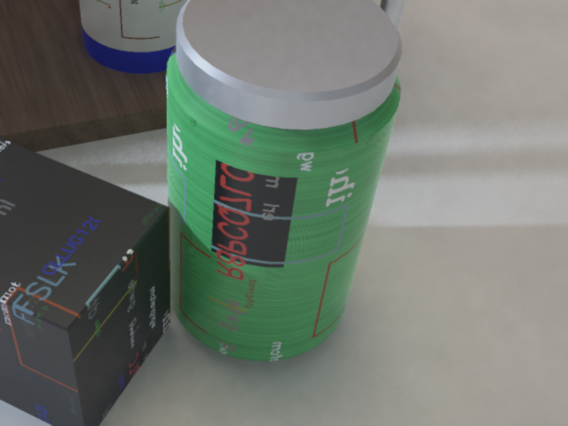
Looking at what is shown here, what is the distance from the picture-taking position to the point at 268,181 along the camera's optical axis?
0.253m

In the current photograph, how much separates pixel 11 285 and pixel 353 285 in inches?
6.65

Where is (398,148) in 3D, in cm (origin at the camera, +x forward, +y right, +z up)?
(44.5, 6.6, 3.7)

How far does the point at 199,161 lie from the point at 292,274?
0.059 meters

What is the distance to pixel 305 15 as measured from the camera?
10.37 inches

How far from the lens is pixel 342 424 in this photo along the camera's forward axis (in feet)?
1.047

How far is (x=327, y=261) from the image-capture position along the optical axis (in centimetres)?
29.2

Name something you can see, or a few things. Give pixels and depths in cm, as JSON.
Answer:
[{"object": "jar", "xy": [274, 165], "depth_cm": 24.8}]

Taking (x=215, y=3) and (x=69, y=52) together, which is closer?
(x=215, y=3)

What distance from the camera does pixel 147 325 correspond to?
317 millimetres

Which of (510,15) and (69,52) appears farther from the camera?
(510,15)

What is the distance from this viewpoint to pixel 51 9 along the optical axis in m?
0.481

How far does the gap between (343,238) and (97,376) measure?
105 mm

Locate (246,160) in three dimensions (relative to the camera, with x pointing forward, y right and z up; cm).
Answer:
(24.8, -1.2, 1.7)

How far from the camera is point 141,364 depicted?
328 mm

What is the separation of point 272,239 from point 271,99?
59 millimetres

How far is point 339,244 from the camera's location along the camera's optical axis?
288mm

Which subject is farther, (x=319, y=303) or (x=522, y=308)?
(x=522, y=308)
